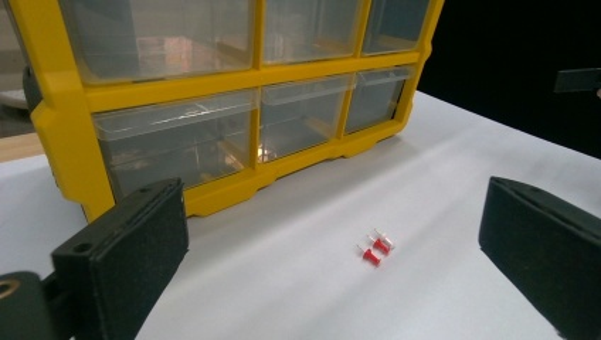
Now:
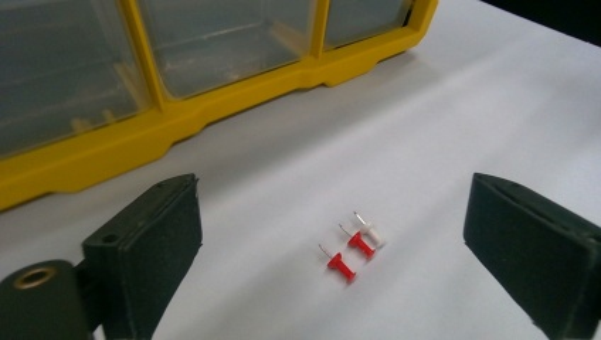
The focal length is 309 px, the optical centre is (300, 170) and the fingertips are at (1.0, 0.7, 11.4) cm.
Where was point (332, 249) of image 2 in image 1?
[364, 248]
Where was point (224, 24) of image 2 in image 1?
[275, 119]
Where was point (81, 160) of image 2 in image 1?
[210, 196]
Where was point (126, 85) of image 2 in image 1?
[228, 154]
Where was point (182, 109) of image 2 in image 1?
[265, 168]
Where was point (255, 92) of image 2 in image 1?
[304, 160]
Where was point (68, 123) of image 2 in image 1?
[199, 176]
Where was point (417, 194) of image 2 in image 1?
[412, 221]
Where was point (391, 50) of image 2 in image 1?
[385, 134]
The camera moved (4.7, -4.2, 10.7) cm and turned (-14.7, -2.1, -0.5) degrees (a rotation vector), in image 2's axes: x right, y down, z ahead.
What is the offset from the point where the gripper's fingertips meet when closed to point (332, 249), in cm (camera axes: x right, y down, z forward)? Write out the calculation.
Same point in image 1: (364, 248)
Lens distortion: small
With the camera's turn undone = (364, 248) rotated by (14.7, 2.1, 0.5) degrees = (373, 168)
Disparity in y = 168 - 249 = -81 px
Pixels from centre = 168 - 170 = -2 px
Depth = (focal length * move down - pixels from centre * move ahead) / disparity = (309 * (-4.2) - (-2) * 10.7) / (-81) = (-1297.8 - (-21.4)) / (-81) = -1276.4 / (-81) = 15.8 cm
Right of the camera = (x - centre x) * depth / focal length = (332 - 300) * 15.8 / 309 = 1.6 cm
Down from the camera = (y - centre y) * depth / focal length = (249 - 170) * 15.8 / 309 = 4.0 cm
From the fingertips = (right, down, depth) - fingertips = (1.6, 4.0, 15.8) - (1.0, 0.7, 11.4) = (0.6, 3.3, 4.4) cm
Is that point where the fingertips would close? no
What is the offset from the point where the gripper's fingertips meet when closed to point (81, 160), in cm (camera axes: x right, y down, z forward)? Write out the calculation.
Same point in image 1: (210, 196)
Lens distortion: small
With the camera's turn undone = (210, 196) rotated by (14.7, 2.1, 0.5) degrees = (221, 116)
Disparity in x = 221 - 81 = 140 px
Pixels from centre = 221 - 300 = -79 px
Depth = (focal length * move right - pixels from centre * move ahead) / disparity = (309 * 4.7 - (-79) * 10.7) / 140 = (1452.3 - (-845.3)) / 140 = 2297.6 / 140 = 16.4 cm
Right of the camera: about -11.8 cm
Down from the camera: about -0.5 cm
From the fingertips = (right, down, depth) - fingertips = (-11.8, -0.5, 16.4) - (1.0, 0.7, 11.4) = (-12.8, -1.2, 5.0) cm
Is that point where the fingertips would close? no
